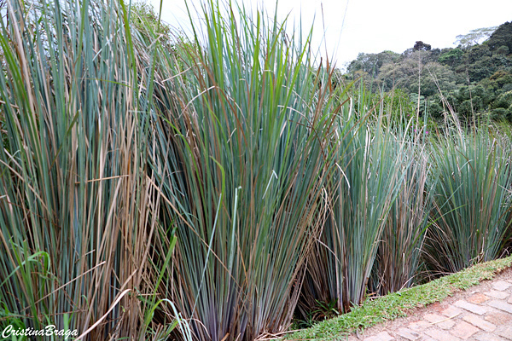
Between the paving stone at (x=439, y=320) and the clump of grass at (x=355, y=211), the bigger item is the clump of grass.
The estimated depth of the paving stone at (x=439, y=320) from the camera is 3.04 m.
